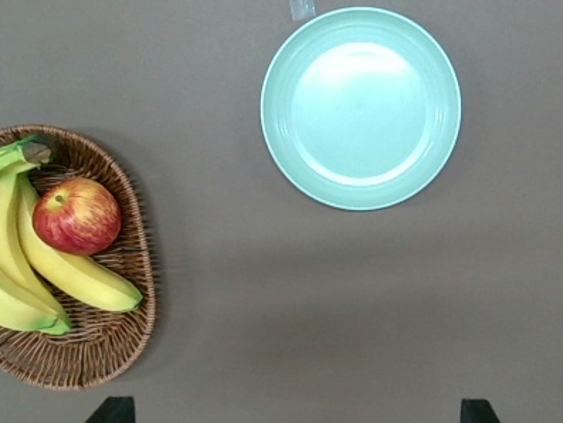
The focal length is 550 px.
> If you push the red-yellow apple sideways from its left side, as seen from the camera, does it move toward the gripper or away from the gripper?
toward the gripper
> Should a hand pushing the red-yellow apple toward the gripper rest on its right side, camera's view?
no
